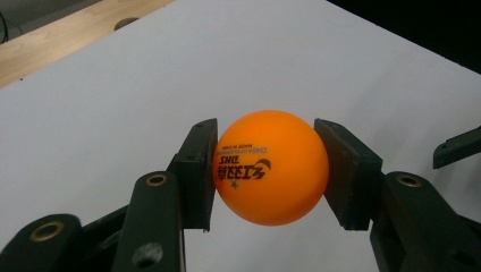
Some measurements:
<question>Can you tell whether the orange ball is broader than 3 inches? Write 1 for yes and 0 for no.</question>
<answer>0</answer>
